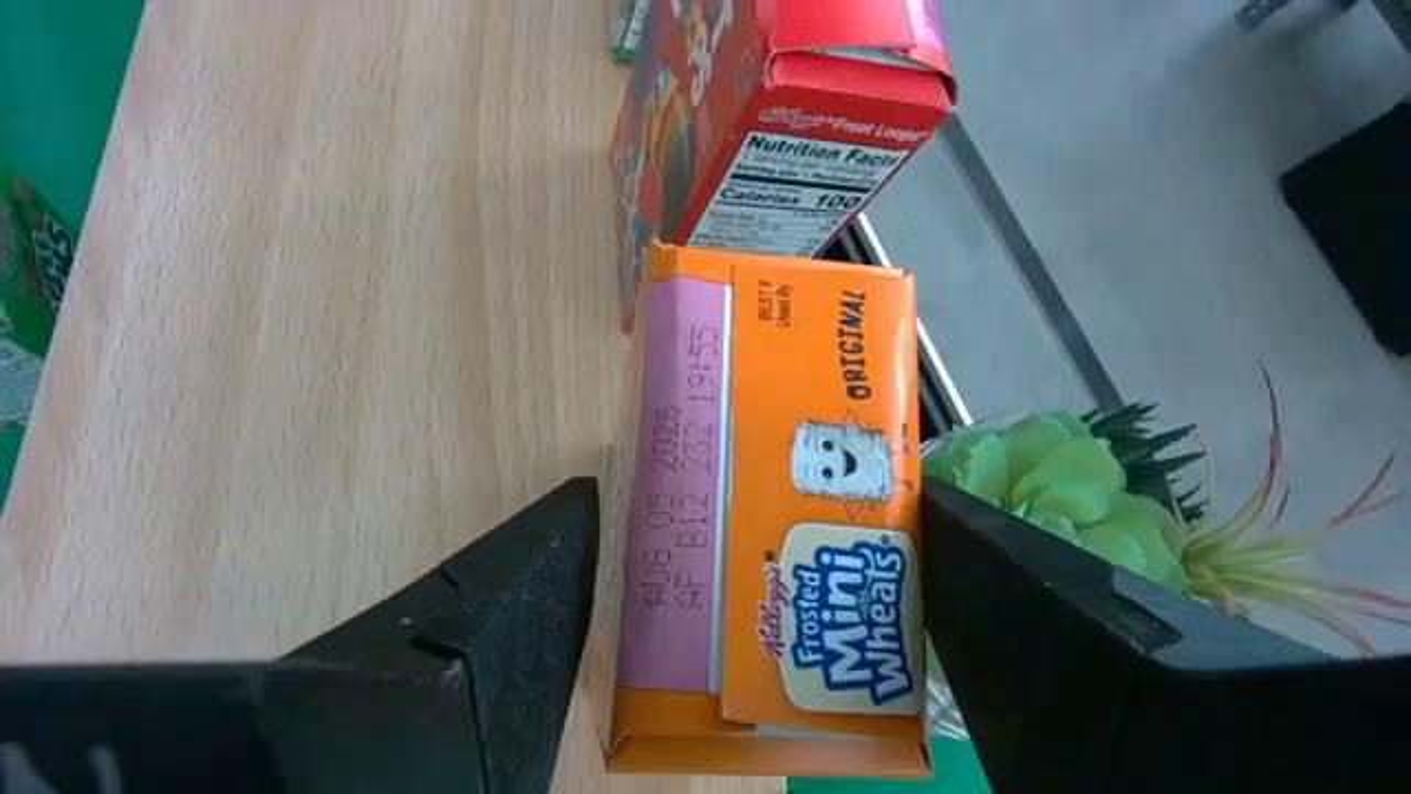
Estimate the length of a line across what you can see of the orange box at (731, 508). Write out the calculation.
True size: about 3.8 cm
Edges: (630, 506), (917, 513)
Apparent size = sqrt((917 - 630)^2 + (513 - 506)^2) = 287 px
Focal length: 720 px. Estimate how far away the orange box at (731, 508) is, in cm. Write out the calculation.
Distance from the camera = focal length * true size / apparent size = 720 * 3.8 / 287 = 9.5 cm
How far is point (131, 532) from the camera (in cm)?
17.4
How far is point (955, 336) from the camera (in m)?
1.49
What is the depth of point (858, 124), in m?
0.13
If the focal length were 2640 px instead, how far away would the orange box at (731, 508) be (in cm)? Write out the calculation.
Distance from the camera = focal length * true size / apparent size = 2640 * 3.8 / 287 = 35.0 cm
